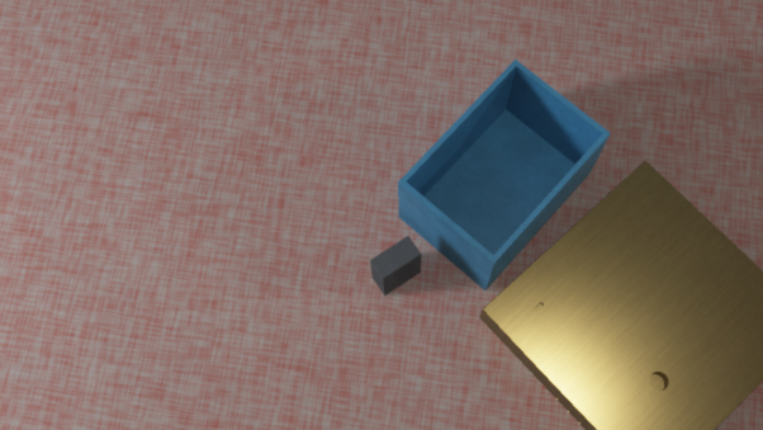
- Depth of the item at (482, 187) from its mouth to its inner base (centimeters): 9
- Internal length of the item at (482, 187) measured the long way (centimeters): 15
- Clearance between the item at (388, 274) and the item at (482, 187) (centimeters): 2
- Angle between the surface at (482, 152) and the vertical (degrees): 90
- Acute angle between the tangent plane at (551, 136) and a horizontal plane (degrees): 89
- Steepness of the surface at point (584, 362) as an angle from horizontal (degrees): 0
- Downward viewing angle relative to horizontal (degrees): 72
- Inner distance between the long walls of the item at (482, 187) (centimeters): 10
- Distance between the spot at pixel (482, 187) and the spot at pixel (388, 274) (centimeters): 15
